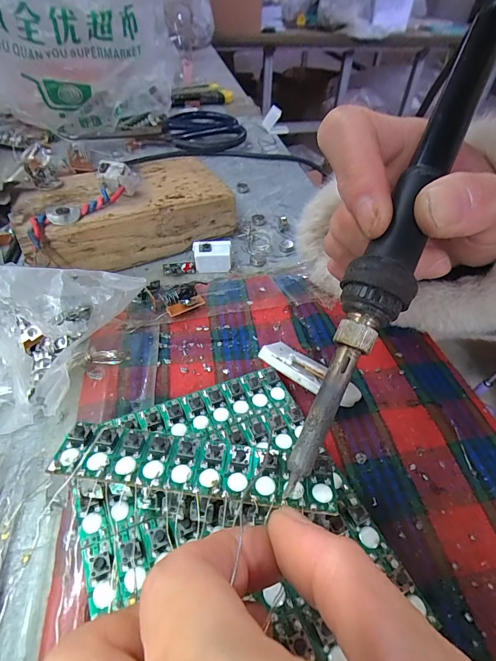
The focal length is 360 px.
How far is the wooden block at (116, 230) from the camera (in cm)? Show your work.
Endpoints: (15, 236), (235, 200)
True span: about 16.2 cm
Span in pixels = sqrt((235 - 15)^2 + (236 - 200)^2) = 223 px
Depth = focal length * true span / span in pixels = 360 * 16.2 / 223 = 26.2 cm
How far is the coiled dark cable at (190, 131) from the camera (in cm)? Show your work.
Endpoints: (147, 137), (246, 137)
True span: about 12.0 cm
Span in pixels = 246 - 147 = 99 px
Depth = focal length * true span / span in pixels = 360 * 12.0 / 99 = 43.6 cm
